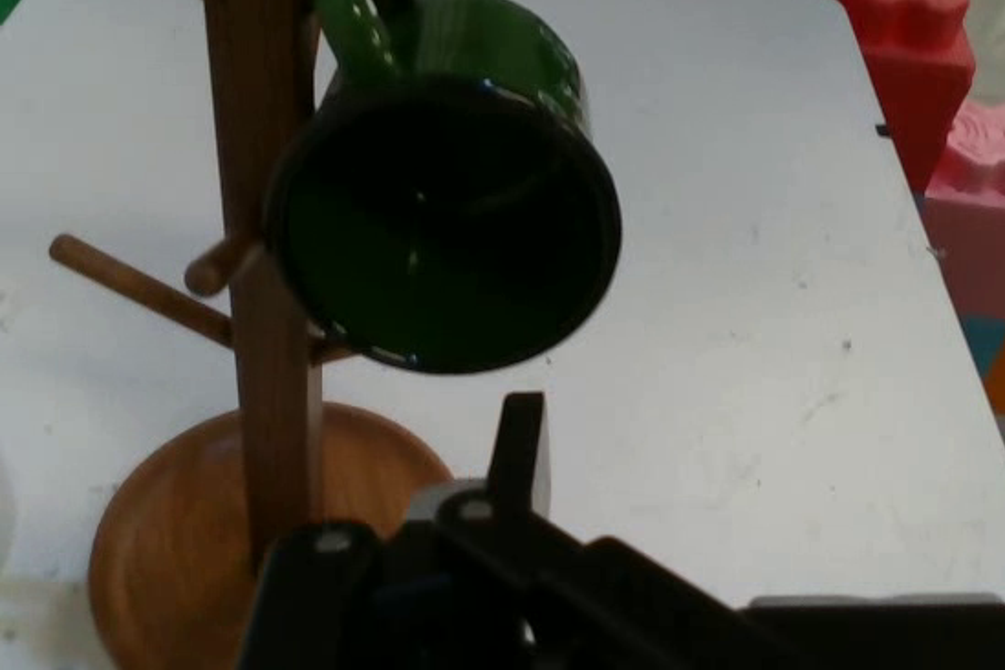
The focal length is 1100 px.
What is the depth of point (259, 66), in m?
0.29
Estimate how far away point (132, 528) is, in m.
0.46
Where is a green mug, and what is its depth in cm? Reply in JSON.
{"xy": [445, 226], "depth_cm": 35.6}
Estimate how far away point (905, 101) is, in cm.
108.2
